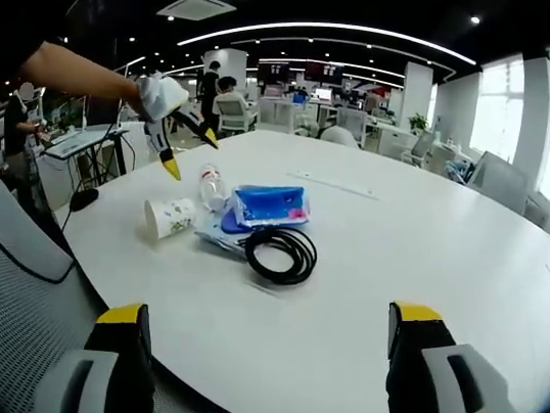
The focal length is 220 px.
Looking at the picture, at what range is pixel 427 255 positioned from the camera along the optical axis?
0.36 m

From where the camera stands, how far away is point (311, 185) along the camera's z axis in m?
0.60

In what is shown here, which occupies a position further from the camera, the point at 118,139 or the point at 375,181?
the point at 118,139

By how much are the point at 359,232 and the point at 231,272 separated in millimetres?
265

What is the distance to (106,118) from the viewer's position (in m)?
0.59

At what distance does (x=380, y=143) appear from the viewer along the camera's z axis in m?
2.71

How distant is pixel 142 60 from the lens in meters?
4.21

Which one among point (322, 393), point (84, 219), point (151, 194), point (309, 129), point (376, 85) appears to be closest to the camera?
point (322, 393)

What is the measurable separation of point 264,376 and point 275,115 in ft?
8.62

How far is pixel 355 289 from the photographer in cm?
28.4

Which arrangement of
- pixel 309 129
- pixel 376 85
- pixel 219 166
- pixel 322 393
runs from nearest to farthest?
pixel 322 393 < pixel 219 166 < pixel 309 129 < pixel 376 85

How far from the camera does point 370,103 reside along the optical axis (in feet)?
16.10

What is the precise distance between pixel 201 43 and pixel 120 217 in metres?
6.26

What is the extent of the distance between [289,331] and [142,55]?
22.799 ft

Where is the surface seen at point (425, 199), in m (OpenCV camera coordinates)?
(0.508, -0.027, 0.599)

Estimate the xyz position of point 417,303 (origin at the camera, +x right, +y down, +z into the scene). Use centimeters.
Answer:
(22.3, 14.7, 25.6)

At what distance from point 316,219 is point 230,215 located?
0.578 ft

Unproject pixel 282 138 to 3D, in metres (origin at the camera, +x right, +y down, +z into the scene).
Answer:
(0.042, -0.364, 1.115)

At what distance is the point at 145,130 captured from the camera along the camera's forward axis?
326mm

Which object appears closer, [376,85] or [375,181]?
[375,181]

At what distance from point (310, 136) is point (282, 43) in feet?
13.54

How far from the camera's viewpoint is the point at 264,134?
1.18 m

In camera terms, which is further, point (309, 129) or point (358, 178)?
point (309, 129)
